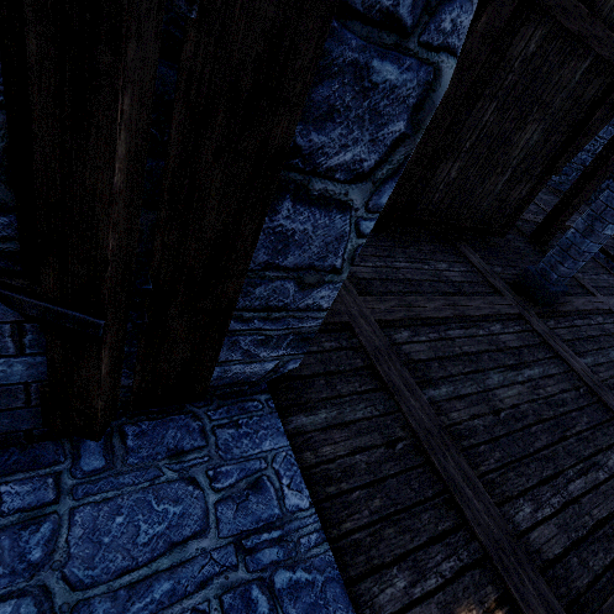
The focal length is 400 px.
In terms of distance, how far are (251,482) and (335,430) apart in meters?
0.74

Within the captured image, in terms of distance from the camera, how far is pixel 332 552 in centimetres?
221

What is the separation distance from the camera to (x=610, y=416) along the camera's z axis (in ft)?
13.9

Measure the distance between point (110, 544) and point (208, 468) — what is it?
21.7 inches

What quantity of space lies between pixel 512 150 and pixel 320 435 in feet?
16.7

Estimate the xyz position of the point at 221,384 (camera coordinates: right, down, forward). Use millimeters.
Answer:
(-531, 498, 2571)

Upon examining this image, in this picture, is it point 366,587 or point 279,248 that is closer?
point 279,248

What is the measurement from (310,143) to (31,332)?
4.28 feet

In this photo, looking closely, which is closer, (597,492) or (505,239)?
(597,492)

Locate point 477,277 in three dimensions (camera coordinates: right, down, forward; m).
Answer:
(2.54, -0.44, 5.66)

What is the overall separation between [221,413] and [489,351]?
316cm

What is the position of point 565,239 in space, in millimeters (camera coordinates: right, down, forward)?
(3658, -959, 5288)

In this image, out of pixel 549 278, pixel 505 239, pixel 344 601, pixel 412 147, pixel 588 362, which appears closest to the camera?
pixel 412 147

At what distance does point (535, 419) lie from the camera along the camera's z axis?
3.71m

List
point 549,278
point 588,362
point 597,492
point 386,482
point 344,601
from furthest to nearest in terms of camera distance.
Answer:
point 549,278, point 588,362, point 597,492, point 386,482, point 344,601

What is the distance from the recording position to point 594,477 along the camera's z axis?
11.1ft

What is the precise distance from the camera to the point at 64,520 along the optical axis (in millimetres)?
1914

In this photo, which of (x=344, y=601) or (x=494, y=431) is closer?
(x=344, y=601)

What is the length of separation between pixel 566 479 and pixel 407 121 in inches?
132

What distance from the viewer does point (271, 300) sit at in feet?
7.09

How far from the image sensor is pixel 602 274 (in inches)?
324

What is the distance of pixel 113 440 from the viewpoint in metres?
2.25

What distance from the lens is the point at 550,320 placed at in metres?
5.51
